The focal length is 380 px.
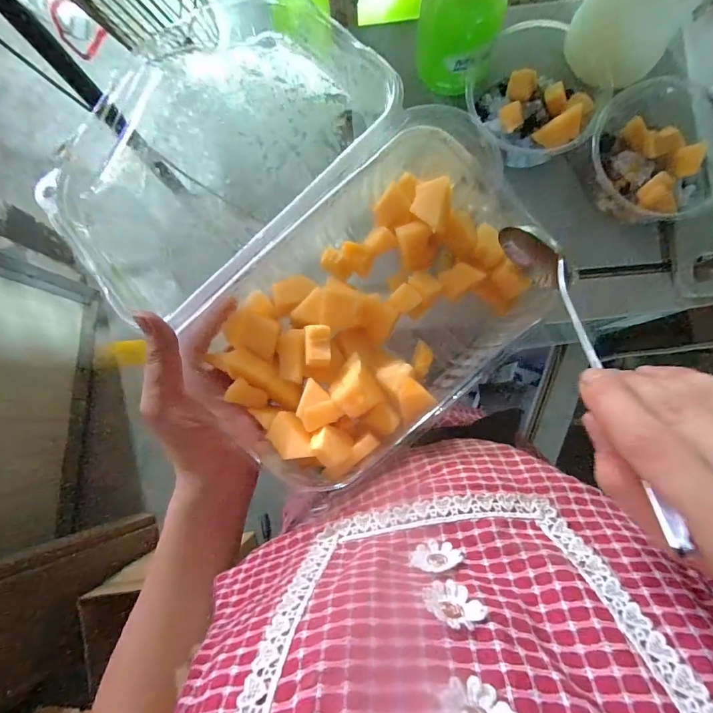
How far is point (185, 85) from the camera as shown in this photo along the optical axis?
29.2cm

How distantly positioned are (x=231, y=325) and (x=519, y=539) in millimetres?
242

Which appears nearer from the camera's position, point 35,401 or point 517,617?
point 517,617

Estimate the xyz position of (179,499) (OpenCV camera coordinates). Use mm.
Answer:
(-128, 104, 274)

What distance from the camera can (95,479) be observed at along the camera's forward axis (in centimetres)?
122.7

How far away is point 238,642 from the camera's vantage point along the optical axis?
0.176m

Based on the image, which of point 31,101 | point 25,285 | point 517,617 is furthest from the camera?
point 31,101

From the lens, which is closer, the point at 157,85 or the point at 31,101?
the point at 157,85

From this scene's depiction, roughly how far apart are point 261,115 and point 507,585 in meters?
0.355

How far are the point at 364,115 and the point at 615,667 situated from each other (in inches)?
14.35

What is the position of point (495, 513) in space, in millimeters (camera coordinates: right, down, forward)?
(83, 94, 222)

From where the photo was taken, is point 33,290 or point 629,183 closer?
point 629,183

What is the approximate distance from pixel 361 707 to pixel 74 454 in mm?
1386

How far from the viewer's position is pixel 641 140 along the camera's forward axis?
37.4cm

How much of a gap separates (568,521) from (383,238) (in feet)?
0.765

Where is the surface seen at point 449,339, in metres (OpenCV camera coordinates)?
(0.080, -0.014, 0.324)

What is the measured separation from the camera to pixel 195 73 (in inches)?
11.71

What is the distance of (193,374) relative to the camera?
28.0 centimetres

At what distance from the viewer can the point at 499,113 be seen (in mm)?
404

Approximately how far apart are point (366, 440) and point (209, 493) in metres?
0.119

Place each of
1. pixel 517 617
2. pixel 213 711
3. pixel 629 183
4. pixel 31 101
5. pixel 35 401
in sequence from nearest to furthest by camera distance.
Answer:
1. pixel 213 711
2. pixel 517 617
3. pixel 629 183
4. pixel 35 401
5. pixel 31 101

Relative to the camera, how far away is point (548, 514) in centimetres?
22.0

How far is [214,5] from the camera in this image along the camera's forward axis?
0.319m
